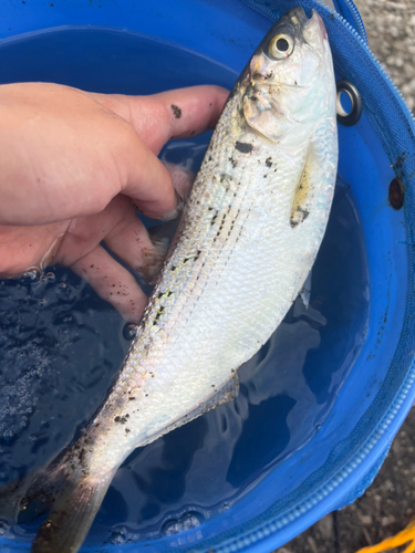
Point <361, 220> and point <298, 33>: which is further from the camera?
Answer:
Point <361, 220>.
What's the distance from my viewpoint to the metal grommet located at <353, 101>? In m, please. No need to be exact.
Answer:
Approximately 0.19 m.
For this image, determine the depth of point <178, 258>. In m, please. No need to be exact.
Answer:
Approximately 0.17 m.
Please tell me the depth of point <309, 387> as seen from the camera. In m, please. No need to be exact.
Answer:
Approximately 0.20 m.
